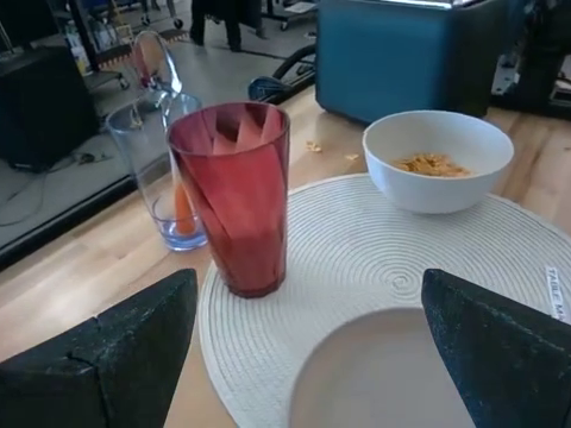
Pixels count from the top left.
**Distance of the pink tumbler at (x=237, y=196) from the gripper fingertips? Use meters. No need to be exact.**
0.17 m

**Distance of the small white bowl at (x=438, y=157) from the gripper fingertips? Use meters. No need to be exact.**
0.41 m

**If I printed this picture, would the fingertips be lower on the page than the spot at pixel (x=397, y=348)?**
no

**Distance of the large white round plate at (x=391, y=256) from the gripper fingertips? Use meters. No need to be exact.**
0.28 m

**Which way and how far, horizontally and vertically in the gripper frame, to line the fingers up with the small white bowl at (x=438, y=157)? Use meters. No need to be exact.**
0.18 m right, 0.03 m down

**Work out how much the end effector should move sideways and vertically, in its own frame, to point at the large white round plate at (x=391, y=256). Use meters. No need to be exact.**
0.10 m right, 0.11 m down

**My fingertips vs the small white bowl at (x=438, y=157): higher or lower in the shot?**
lower

